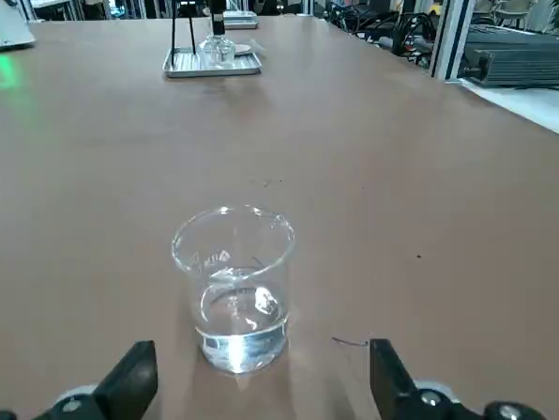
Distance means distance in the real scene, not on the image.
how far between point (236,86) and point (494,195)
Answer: 47.4 centimetres
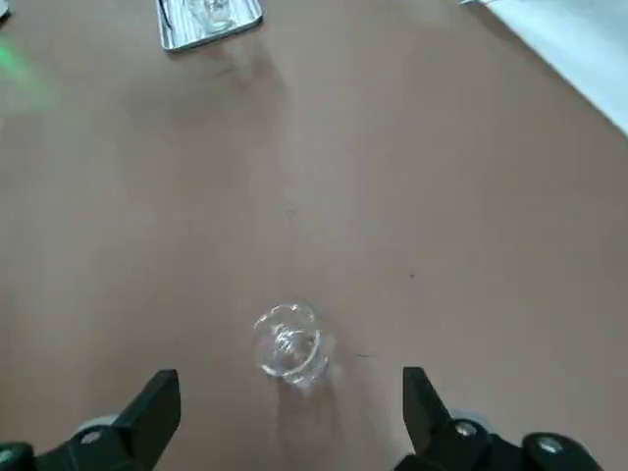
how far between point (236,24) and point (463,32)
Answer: 40.7 centimetres
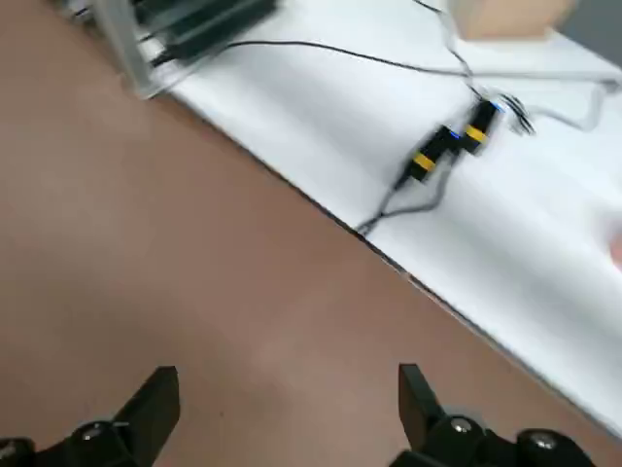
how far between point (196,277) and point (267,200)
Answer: 15.7 centimetres
